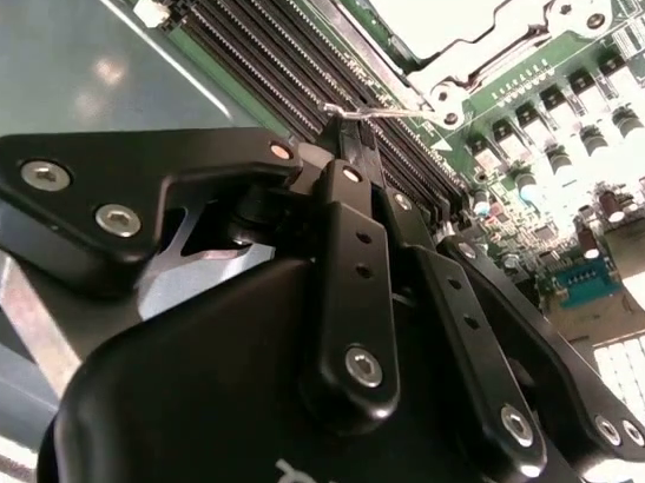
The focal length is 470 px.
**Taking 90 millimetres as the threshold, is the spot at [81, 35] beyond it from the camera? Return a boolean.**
true

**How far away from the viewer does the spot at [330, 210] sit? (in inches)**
about 4.0 inches

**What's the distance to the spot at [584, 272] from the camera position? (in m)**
about 0.227 metres

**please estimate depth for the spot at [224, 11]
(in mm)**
about 170 millimetres

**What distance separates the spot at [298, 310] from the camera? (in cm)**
about 8.2 centimetres

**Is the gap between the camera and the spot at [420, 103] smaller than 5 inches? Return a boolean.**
false

